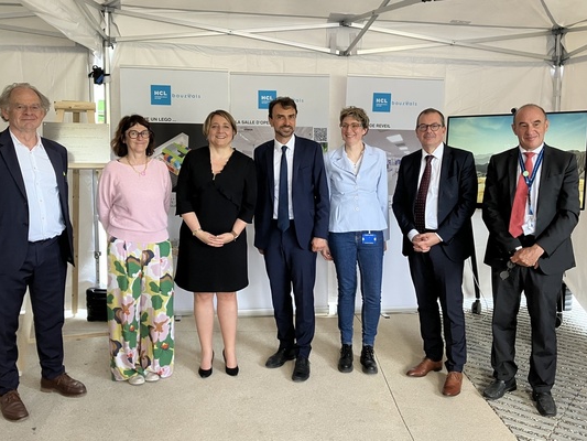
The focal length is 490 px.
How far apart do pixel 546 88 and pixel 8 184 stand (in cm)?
421

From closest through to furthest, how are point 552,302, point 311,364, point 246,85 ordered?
point 552,302
point 311,364
point 246,85

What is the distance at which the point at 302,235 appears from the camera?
2903 millimetres

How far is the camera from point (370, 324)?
3154 millimetres

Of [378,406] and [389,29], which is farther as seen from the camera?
[389,29]

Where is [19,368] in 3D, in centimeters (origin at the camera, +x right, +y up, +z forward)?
(-171, -92, 302)

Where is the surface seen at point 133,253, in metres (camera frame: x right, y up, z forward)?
(-0.90, -0.18, 2.74)

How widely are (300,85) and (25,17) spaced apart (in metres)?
2.12

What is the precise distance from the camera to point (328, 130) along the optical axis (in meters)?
4.08

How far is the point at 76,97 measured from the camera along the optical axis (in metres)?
3.86

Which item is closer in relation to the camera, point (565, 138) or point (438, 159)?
point (438, 159)

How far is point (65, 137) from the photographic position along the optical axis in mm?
3180

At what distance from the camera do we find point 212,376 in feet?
9.85

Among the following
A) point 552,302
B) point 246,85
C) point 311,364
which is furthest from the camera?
point 246,85

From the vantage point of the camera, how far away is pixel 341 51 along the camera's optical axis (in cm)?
401

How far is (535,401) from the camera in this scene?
2.69 m

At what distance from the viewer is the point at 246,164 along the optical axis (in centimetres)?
283

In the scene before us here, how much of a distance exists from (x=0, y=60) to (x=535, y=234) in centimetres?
394

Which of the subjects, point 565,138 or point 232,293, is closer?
point 232,293

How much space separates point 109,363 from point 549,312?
2679 millimetres

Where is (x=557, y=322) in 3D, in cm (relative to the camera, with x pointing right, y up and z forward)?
(210, -81, 386)

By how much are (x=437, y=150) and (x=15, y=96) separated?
2276 millimetres

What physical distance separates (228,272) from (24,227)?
1079mm
